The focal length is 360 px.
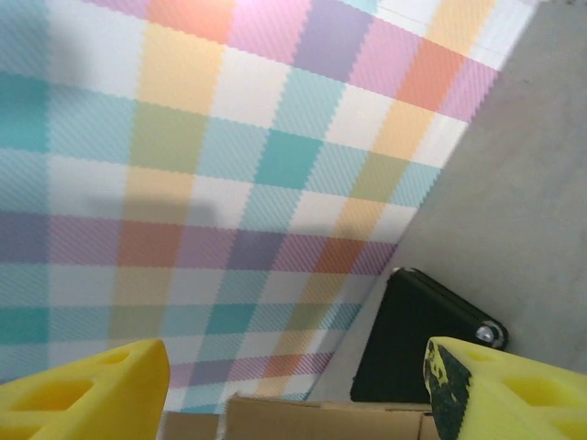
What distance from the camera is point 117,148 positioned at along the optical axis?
1.485 feet

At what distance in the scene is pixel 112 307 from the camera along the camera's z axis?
0.60 metres

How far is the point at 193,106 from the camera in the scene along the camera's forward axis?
0.45 metres

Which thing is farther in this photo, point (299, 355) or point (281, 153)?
point (299, 355)

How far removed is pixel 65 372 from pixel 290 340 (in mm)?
786

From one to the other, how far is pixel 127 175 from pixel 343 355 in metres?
0.64

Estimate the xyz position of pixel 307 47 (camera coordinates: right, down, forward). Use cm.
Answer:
(2.3, -22.1, 45.4)

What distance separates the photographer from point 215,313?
0.69 meters

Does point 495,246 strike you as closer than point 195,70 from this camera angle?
No

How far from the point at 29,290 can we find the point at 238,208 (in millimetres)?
328

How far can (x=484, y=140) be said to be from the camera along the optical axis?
22.88 inches

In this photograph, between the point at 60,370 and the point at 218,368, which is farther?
the point at 218,368

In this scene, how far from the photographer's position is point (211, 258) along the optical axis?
0.61m

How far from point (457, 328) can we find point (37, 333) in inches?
25.79

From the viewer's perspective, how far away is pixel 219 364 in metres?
0.79

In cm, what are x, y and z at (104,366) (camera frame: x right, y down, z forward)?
(-4.1, 3.2, 7.9)

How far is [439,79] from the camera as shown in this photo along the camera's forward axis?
544 millimetres

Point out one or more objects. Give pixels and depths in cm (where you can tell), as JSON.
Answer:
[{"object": "cardboard", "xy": [321, 417]}, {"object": "black hard case", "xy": [413, 340], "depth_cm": 59.2}]
